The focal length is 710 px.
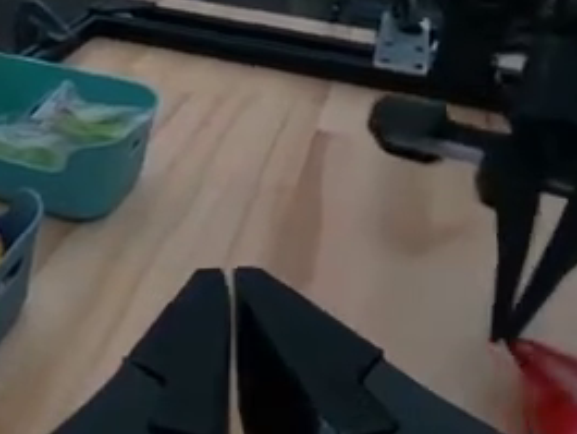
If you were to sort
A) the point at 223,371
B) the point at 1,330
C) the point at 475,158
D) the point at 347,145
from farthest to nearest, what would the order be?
the point at 347,145 → the point at 475,158 → the point at 1,330 → the point at 223,371

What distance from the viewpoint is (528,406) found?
0.36 m

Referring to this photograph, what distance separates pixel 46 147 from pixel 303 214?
17.5cm

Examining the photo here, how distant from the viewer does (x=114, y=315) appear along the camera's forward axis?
361 millimetres

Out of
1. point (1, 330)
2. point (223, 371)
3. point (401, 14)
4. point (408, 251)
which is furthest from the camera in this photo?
point (401, 14)

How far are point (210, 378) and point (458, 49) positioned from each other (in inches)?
25.09

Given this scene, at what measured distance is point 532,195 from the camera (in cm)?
34.3

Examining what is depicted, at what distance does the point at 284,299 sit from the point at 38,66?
1.428 ft

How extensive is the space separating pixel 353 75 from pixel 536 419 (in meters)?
0.41

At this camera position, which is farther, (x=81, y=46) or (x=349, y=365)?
(x=81, y=46)

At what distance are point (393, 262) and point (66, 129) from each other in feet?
0.70

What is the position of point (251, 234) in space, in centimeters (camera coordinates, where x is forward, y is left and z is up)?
(44.8, 2.5, -1.1)

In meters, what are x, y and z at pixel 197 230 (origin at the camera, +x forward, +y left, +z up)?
(0.442, 0.058, -0.008)

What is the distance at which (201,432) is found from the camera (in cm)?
6.1

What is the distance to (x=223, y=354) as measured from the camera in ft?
0.25

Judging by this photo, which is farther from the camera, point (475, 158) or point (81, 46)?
point (81, 46)

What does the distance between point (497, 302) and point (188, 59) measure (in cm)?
42.8

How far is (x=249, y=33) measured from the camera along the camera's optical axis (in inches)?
28.55

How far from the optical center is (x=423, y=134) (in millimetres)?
361

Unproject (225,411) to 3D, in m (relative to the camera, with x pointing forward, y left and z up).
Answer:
(0.069, 0.006, -0.019)

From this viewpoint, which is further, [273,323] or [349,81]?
[349,81]

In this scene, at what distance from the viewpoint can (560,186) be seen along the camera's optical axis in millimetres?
344

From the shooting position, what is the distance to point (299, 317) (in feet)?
0.29
